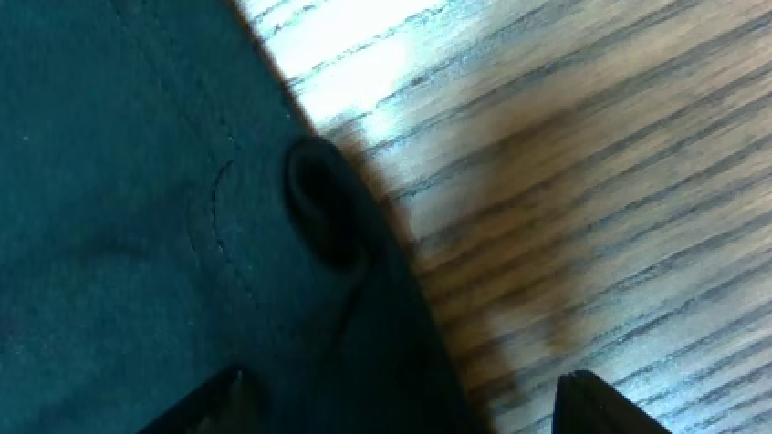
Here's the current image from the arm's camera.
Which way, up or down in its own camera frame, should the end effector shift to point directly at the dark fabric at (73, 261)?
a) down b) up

b

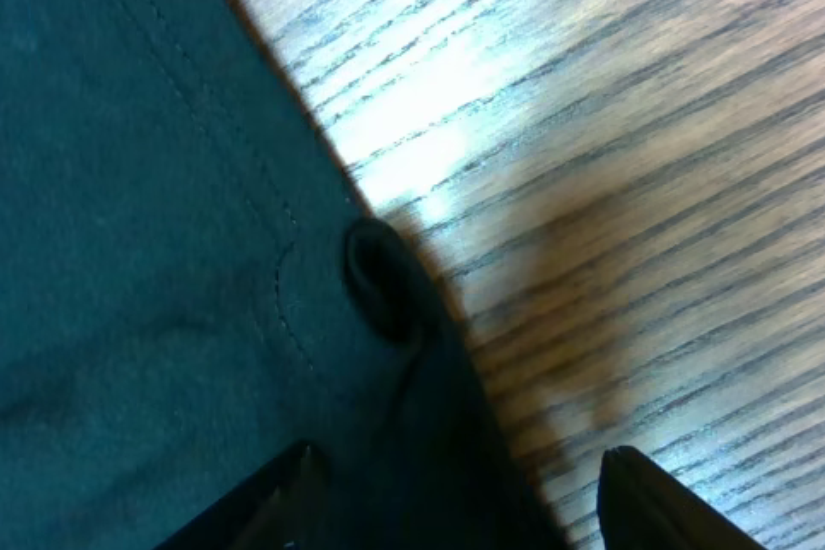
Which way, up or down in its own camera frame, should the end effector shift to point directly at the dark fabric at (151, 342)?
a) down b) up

b

